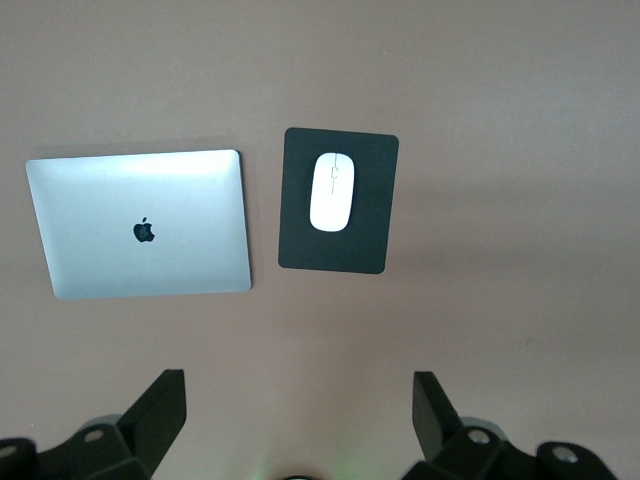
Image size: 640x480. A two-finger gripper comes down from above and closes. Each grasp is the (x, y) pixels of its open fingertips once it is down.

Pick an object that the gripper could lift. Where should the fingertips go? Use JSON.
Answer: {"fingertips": [[305, 189], [357, 194]]}

